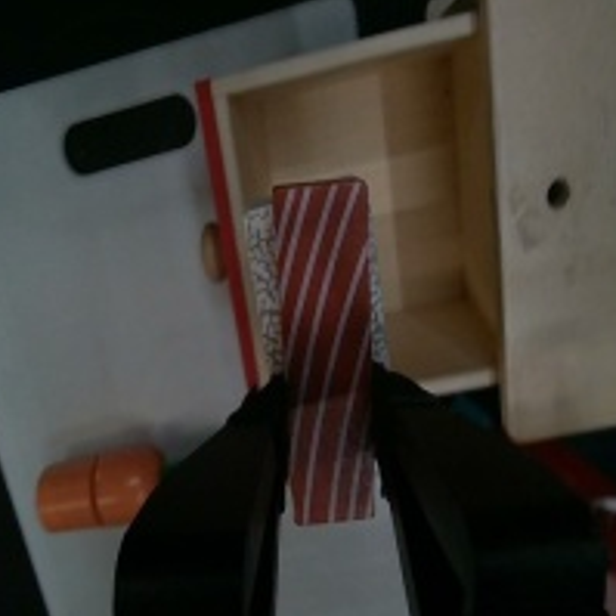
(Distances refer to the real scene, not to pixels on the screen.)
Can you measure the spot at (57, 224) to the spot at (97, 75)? 7.1cm
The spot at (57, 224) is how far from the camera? 29.4cm
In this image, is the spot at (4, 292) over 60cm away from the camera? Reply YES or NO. NO
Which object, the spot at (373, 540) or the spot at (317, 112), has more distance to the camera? The spot at (373, 540)
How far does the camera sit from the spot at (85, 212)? 29.2cm
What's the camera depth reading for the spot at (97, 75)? 28.1cm
